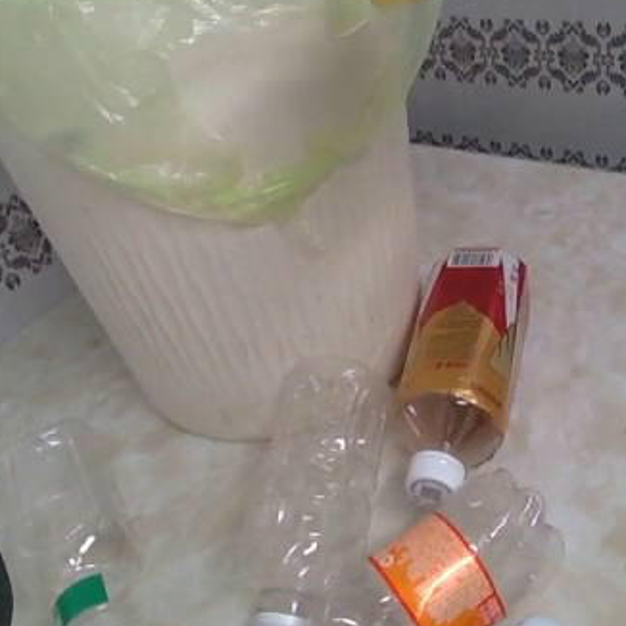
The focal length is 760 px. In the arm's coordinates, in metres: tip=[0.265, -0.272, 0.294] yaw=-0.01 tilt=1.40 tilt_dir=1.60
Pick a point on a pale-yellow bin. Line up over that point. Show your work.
Pale-yellow bin: at (214, 277)
Spot straight below the gripper: below the picture
Gap right in the picture ≈ -0.111 m
Gap up in the picture ≈ 0.275 m
Picture right, in the arm's axes = (cos(yaw), sin(yaw)) = (cos(-0.01), sin(-0.01)) = (1.000, -0.010)
Picture up, in the arm's axes = (-sin(yaw), cos(yaw)) = (0.010, 1.000)
Move = gap right × picture right + gap up × picture up = -0.111 × (1.000, -0.010) + 0.275 × (0.010, 1.000) = (-0.108, 0.276) m
Goal = tip + move = (0.265, -0.272) + (-0.108, 0.276) = (0.157, 0.004) m
Distance to move = √((-0.108)² + 0.276²) = 0.296 m
Lined up before the move (within 0.02 m)? 0.296 ≥ 0.02, so no
